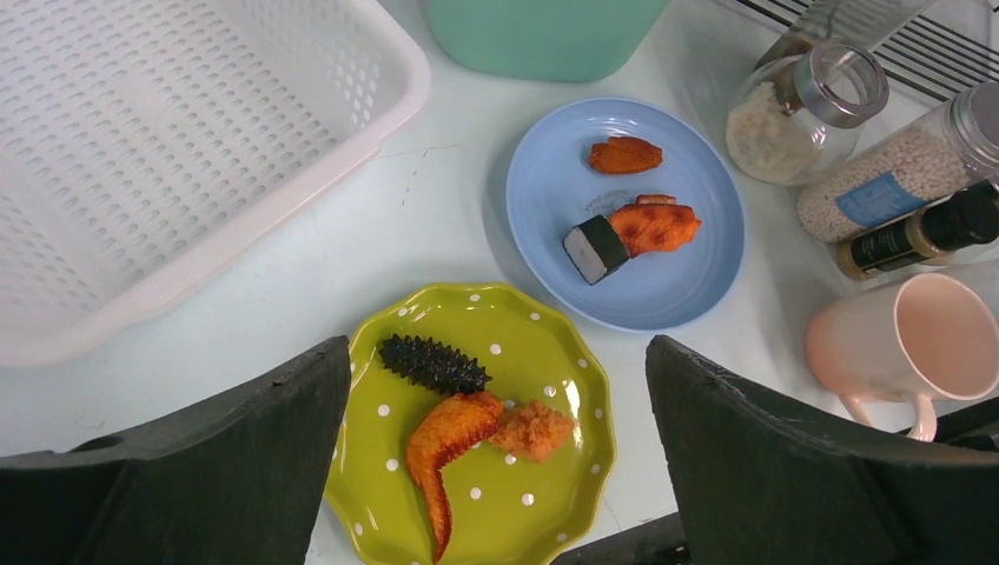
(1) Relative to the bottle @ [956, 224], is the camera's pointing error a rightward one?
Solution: no
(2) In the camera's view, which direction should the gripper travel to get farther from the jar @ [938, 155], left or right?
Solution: left
